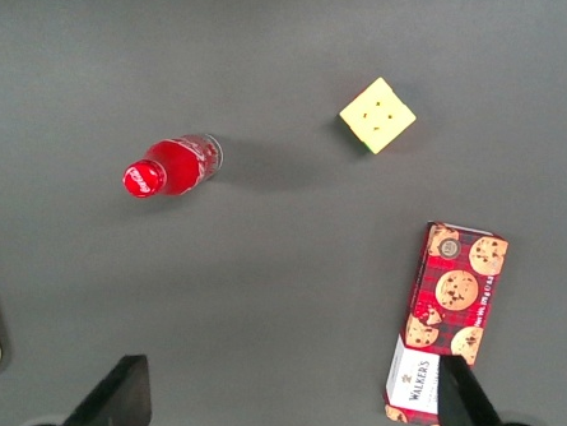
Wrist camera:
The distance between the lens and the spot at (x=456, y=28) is 52cm.
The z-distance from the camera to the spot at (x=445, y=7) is 51cm.
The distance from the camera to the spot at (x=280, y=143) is 56cm.
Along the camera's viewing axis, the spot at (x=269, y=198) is 57cm out.
